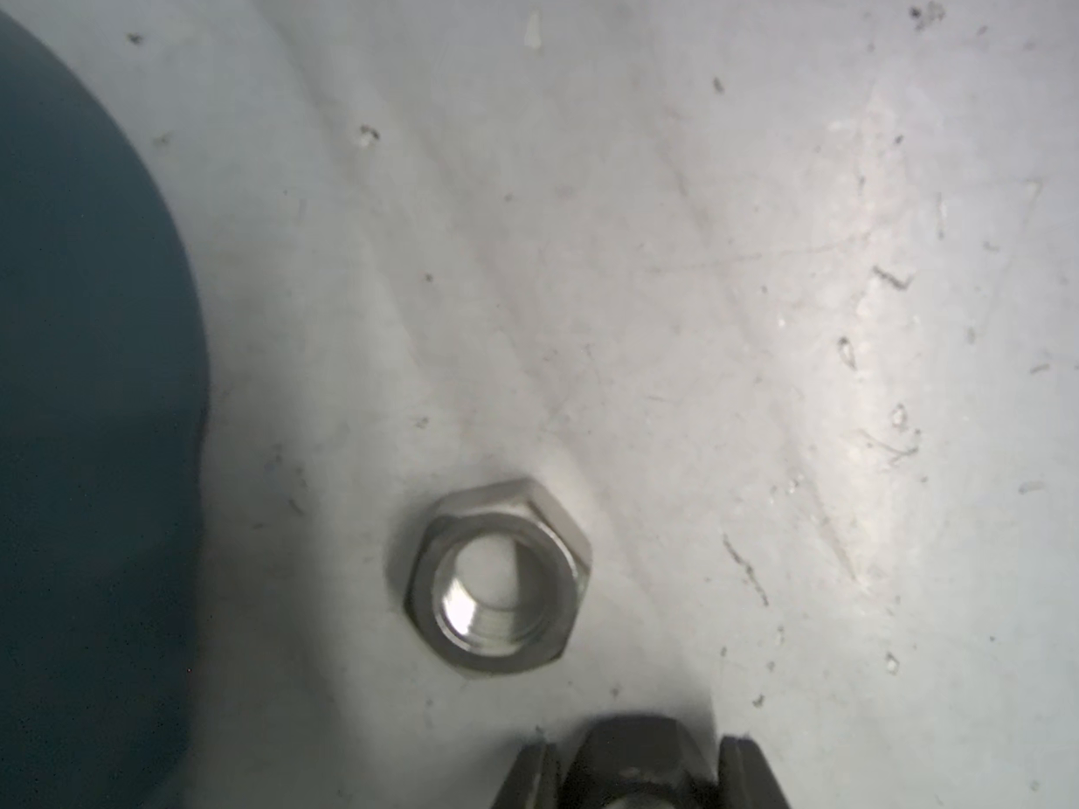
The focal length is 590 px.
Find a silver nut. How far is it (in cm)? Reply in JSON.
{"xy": [502, 566], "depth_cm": 8.8}
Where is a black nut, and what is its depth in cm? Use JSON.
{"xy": [630, 744], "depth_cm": 8.9}
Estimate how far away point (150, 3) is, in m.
0.074
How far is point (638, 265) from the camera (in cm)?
8.5
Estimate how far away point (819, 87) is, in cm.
8.3
